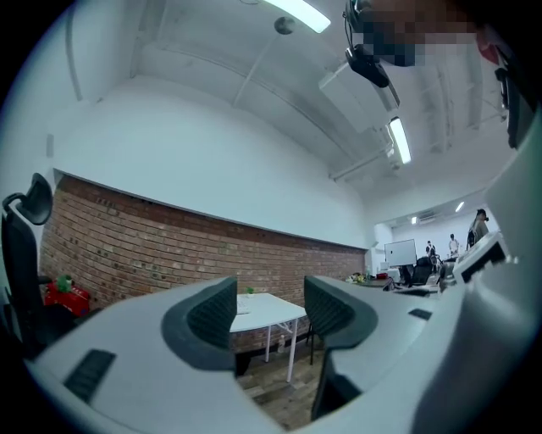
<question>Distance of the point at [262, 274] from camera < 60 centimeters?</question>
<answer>no</answer>
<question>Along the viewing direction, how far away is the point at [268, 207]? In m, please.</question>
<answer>1.346 meters</answer>
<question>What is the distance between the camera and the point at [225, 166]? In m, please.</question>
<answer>1.188 meters</answer>
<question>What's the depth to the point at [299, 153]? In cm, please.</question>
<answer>198.2 centimeters</answer>
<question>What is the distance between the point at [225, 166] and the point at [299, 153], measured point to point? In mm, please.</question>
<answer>1331 millimeters</answer>
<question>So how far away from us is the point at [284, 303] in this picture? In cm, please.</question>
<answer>93.0 centimeters</answer>
